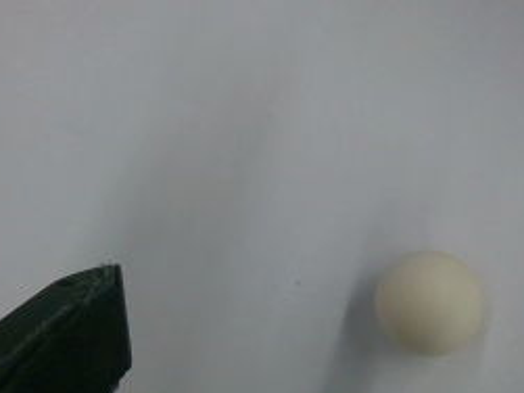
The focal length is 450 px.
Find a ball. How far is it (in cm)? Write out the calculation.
Pixel: (429, 304)
Opposite edges: (374, 304), (485, 304)
Apparent size = 485 - 374 = 111 px
Actual size ≈ 4.1 cm
Depth = focal length * actual size / apparent size = 450 * 4.1 / 111 = 16.6 cm
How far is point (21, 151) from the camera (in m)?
0.242
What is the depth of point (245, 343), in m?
0.203
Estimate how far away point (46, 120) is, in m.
0.246
